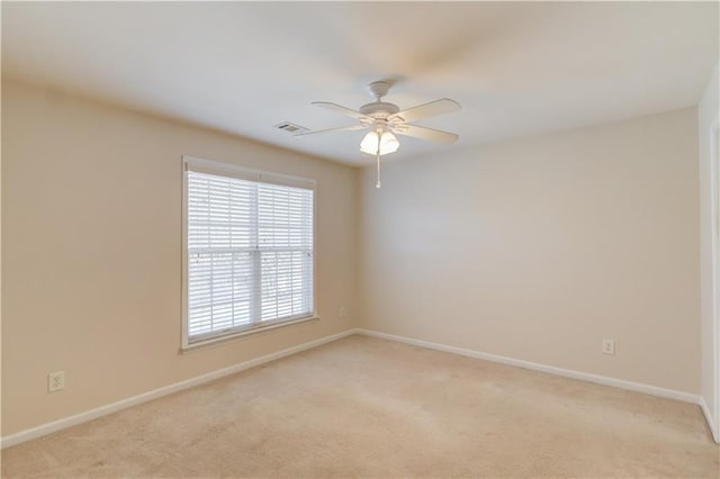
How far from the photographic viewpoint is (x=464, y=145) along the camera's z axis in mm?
4051

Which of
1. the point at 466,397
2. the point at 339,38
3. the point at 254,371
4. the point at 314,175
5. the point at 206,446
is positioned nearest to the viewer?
the point at 339,38

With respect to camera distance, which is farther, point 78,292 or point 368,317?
point 368,317

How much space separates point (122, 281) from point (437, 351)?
328cm

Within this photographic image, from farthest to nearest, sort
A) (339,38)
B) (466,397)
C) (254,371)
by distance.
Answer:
(254,371) → (466,397) → (339,38)

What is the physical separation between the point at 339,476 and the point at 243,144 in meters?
3.03

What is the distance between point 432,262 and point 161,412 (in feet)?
10.1

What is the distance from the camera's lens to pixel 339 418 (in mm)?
2656

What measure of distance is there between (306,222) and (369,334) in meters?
1.80

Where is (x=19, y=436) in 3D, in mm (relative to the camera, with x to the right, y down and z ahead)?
(-2176, 1262, 2344)

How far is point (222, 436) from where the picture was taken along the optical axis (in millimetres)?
2414

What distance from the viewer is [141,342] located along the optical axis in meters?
2.97

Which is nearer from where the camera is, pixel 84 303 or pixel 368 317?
pixel 84 303

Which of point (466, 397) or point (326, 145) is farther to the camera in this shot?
point (326, 145)

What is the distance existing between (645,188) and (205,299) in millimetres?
3981

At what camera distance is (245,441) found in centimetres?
236

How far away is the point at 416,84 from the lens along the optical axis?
2.45 meters

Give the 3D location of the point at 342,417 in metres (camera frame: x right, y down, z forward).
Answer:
(-0.13, 1.30, 2.67)

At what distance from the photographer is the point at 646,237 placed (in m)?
3.08

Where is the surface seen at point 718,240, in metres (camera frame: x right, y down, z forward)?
(2.29, 0.00, 2.35)

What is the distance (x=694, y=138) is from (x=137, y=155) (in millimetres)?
4435

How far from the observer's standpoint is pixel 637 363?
3.12m

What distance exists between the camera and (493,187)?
3961mm
